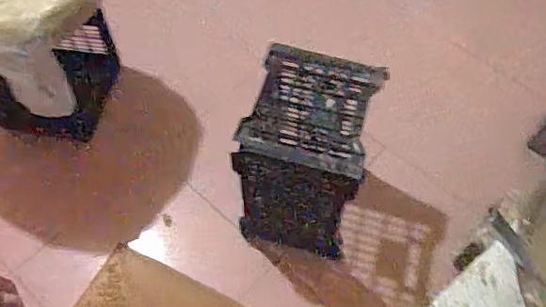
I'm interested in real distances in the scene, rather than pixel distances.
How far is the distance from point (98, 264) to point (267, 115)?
0.539m

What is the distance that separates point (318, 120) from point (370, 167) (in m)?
0.405

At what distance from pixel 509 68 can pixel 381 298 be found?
615 mm

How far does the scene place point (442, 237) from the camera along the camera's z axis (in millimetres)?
1338

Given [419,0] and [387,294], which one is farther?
[387,294]

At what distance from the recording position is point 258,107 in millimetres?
1086

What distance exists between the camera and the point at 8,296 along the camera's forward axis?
0.590m

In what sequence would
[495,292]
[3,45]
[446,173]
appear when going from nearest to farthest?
1. [495,292]
2. [3,45]
3. [446,173]

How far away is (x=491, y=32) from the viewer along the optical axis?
1172 mm

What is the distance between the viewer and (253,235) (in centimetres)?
135.5

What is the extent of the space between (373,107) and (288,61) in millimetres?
390

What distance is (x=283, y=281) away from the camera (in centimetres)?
132.7

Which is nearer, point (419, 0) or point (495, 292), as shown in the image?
point (495, 292)

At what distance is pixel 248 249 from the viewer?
1359 mm

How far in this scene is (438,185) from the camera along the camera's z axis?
1.381 metres

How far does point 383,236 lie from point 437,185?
0.192 meters

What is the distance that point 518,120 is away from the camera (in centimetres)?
126.0

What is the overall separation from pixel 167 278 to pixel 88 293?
18.6cm

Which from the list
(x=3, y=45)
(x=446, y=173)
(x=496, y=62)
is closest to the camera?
(x=3, y=45)

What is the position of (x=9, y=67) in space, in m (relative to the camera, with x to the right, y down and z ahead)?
(-0.508, -0.166, 1.029)

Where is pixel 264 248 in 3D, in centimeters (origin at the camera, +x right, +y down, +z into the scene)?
(-2.3, 24.0, 135.4)

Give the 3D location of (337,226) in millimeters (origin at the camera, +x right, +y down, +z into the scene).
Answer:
(158, 179, 1307)

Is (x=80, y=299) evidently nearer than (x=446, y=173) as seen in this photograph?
Yes
